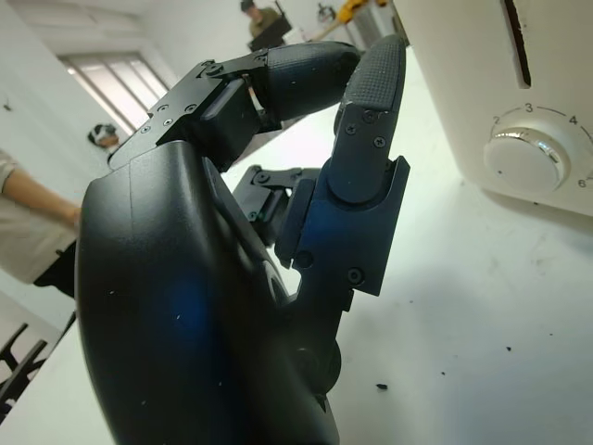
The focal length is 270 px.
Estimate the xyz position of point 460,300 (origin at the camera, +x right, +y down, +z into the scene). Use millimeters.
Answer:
(84, 42, 134)

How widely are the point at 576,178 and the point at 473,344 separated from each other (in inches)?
3.02

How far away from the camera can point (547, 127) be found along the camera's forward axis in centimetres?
9.4

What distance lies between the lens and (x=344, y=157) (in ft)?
0.25

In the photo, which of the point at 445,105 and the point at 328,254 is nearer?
the point at 328,254

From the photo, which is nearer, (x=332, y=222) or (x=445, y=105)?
(x=332, y=222)

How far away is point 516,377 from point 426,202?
0.375 ft

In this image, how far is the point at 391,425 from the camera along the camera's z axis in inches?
4.57

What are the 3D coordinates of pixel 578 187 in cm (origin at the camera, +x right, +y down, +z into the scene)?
(10.9, -1.0, 10.1)

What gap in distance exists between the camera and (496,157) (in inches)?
4.28

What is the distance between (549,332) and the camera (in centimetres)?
10.5

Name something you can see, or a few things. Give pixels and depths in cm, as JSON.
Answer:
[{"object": "dial", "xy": [523, 158], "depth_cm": 10.1}]

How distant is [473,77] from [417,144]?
150 millimetres

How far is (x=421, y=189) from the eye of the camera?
204mm

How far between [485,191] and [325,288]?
149 mm

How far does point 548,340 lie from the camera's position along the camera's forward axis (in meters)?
0.10

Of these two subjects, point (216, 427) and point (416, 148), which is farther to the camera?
point (416, 148)

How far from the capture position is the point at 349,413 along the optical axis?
129mm
